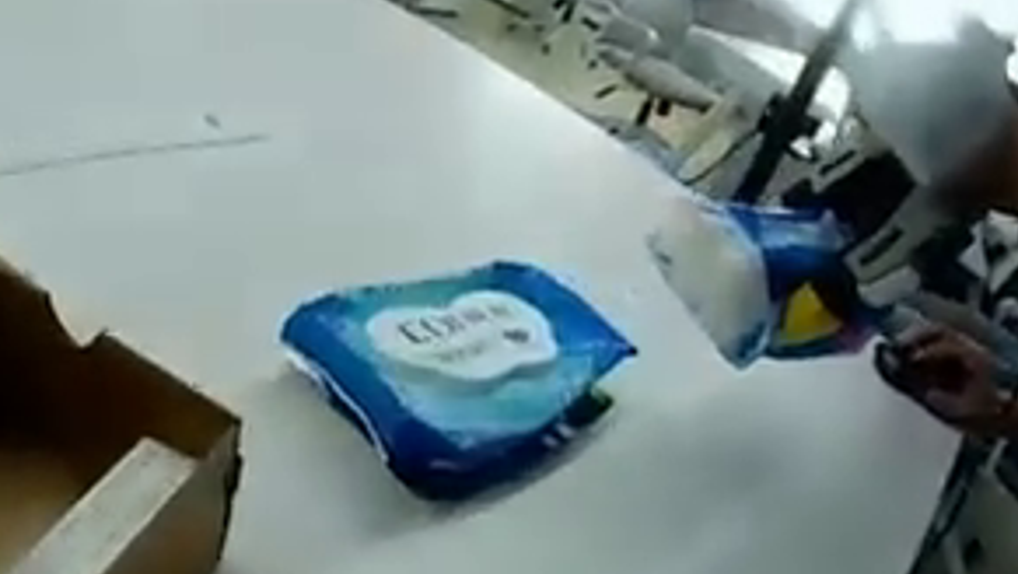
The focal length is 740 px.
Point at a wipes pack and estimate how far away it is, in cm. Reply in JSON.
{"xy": [467, 376], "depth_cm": 35.0}
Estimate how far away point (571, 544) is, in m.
0.340
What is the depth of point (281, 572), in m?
0.281
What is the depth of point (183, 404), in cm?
22.9
